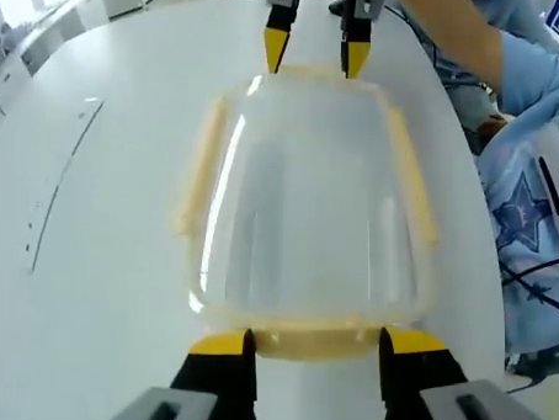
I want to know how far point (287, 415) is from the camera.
Approximately 162 millimeters.

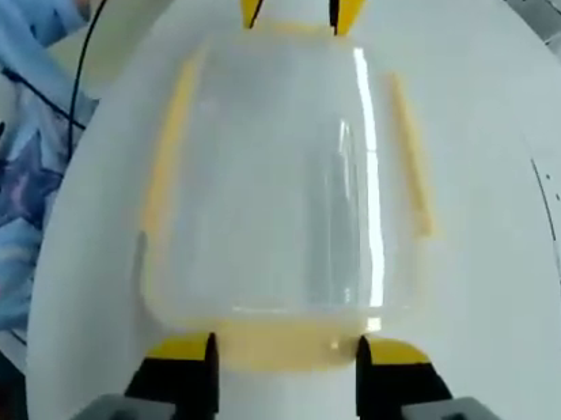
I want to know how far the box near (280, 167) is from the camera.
Approximately 233 millimeters.

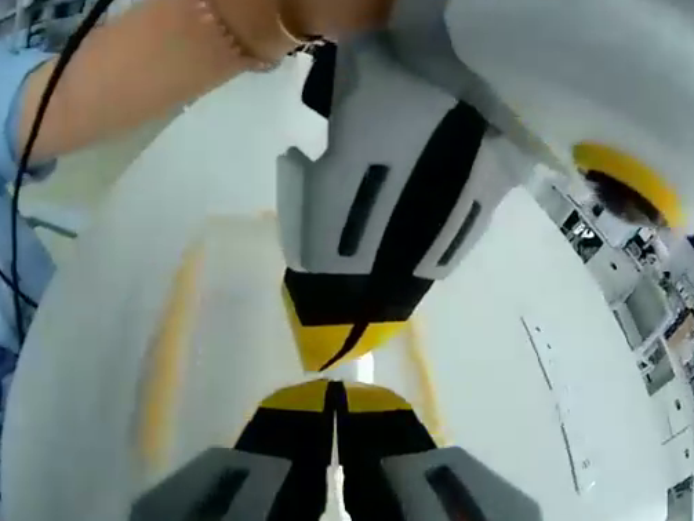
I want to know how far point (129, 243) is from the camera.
Approximately 217 millimeters.

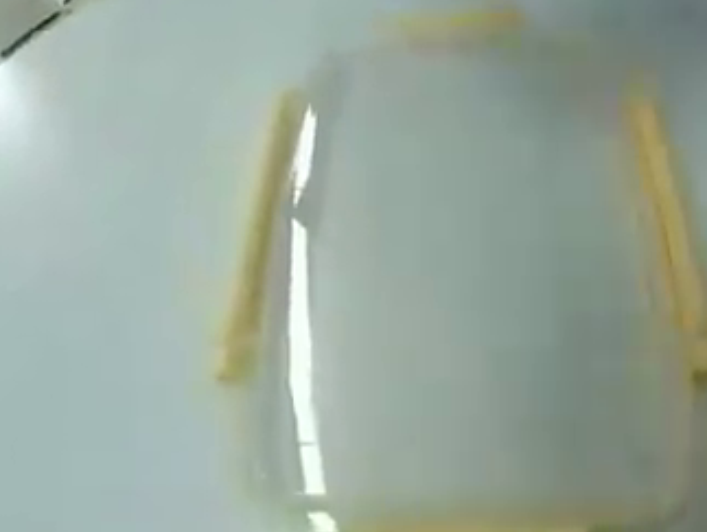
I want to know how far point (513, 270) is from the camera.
Approximately 138 millimeters.

